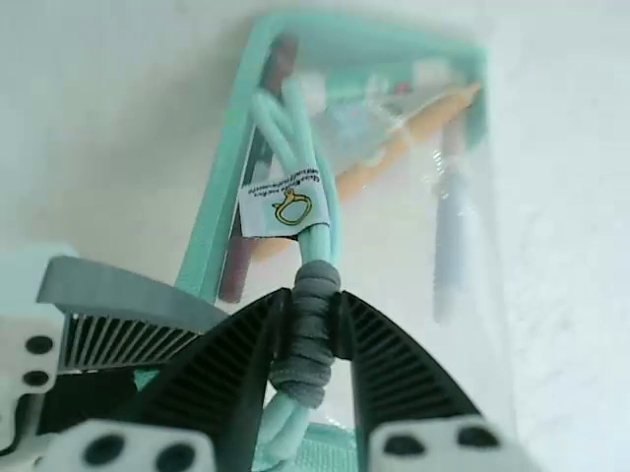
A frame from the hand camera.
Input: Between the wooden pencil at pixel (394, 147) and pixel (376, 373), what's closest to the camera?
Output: Pixel (376, 373).
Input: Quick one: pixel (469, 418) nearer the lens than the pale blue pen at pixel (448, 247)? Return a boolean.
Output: True
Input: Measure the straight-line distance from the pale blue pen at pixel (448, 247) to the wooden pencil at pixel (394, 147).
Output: Approximately 7.1 cm.
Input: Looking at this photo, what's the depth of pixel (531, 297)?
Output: Approximately 29.4 cm.
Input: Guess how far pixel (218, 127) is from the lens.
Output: Approximately 24.6 cm.
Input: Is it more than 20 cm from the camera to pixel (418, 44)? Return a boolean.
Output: True
